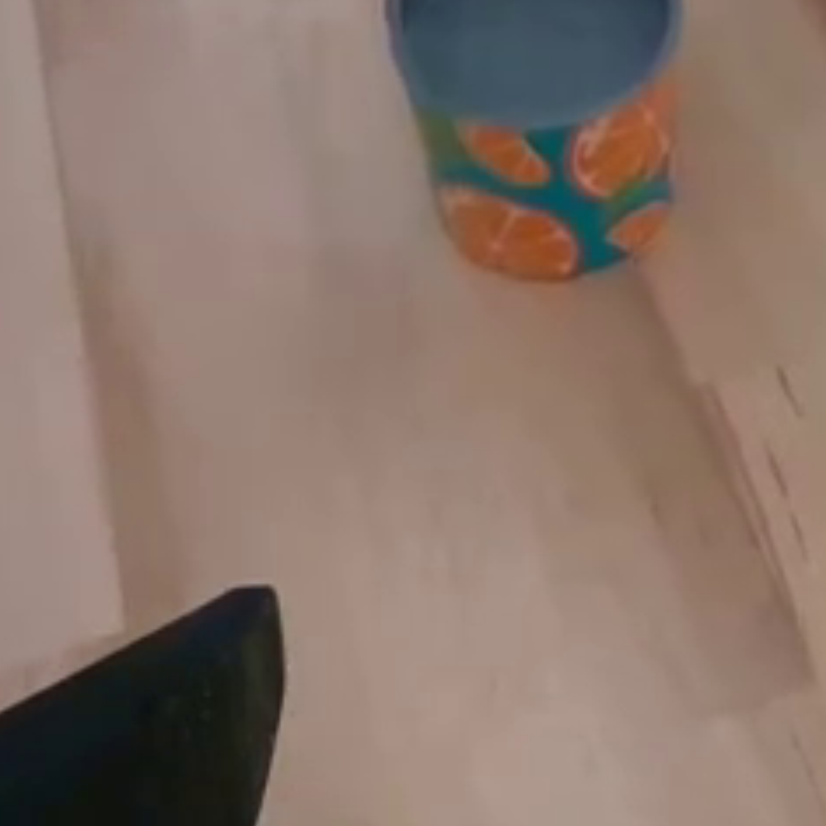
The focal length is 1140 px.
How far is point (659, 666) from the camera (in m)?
0.24
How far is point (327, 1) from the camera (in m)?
0.33
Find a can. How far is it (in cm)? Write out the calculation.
Pixel: (533, 8)
Edges: (422, 125), (674, 52)
Size in the image = sqrt((674 - 422)^2 + (125 - 52)^2) = 262 px
Real size ≈ 5.6 cm
Distance = focal length * real size / size in the image = 1140 * 5.6 / 262 = 24.4 cm
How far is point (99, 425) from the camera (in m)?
0.28
